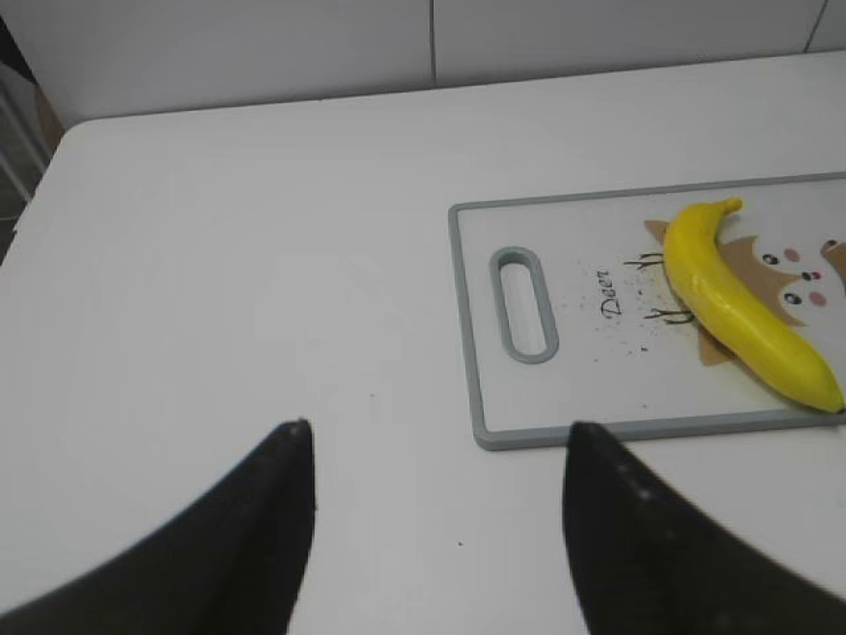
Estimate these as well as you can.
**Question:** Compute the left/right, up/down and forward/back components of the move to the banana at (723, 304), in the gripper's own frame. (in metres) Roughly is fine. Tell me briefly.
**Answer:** It's 0.19m right, 0.08m down and 0.30m forward.

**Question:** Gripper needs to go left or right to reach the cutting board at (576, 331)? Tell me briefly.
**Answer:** Confirmed: right.

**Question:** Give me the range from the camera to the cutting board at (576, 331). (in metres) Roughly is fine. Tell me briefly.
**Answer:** Its depth is about 0.47m.

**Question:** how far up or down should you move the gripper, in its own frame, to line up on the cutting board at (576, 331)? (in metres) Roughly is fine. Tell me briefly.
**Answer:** Shift 0.11m down.

